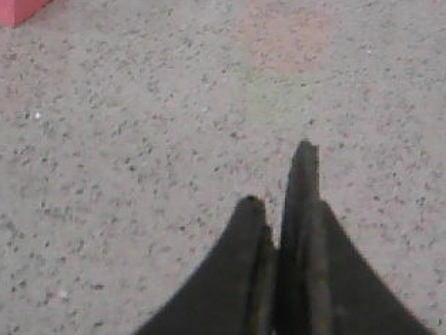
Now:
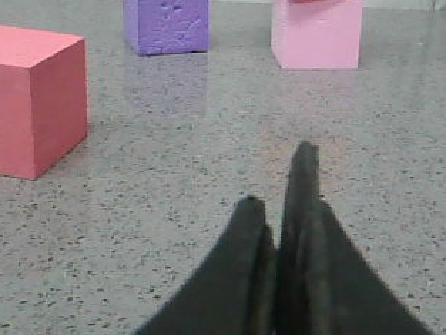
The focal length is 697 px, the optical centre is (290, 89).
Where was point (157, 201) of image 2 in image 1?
[138, 68]
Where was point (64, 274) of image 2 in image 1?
[40, 133]
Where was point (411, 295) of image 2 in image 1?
[376, 198]
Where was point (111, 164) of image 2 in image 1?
[93, 21]
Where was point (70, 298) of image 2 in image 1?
[45, 159]
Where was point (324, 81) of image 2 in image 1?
out of view
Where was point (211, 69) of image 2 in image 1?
out of view
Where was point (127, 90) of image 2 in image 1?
out of view
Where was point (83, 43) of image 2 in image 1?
out of view
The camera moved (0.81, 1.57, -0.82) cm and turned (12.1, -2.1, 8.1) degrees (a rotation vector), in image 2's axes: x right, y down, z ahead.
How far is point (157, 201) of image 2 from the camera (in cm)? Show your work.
Match in image 1: (138, 68)
Lens distortion: small
With the camera's turn undone = (138, 68) rotated by (-12.1, 2.1, -8.1) degrees = (171, 236)
Disparity in y = 236 − 201 = 35 px
Pixels from centre = 236 − 89 = 147 px
Depth = (focal length × move down − pixels from centre × move ahead) ÷ disparity = (697 × 1.57 − 147 × (-0.82)) ÷ 35 = (1094.29 − (-120.54)) ÷ 35 = 1214.83 ÷ 35 = 34.7 cm
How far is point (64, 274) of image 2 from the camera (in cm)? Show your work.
Match in image 1: (40, 133)
Lens distortion: small
With the camera's turn undone = (40, 133) rotated by (-12.1, 2.1, -8.1) degrees = (78, 318)
Disparity in y = 318 − 274 = 44 px
Pixels from centre = 318 − 89 = 229 px
Depth = (focal length × move down − pixels from centre × move ahead) ÷ disparity = (697 × 1.57 − 229 × (-0.82)) ÷ 44 = (1094.29 − (-187.78)) ÷ 44 = 1282.07 ÷ 44 = 29.1 cm
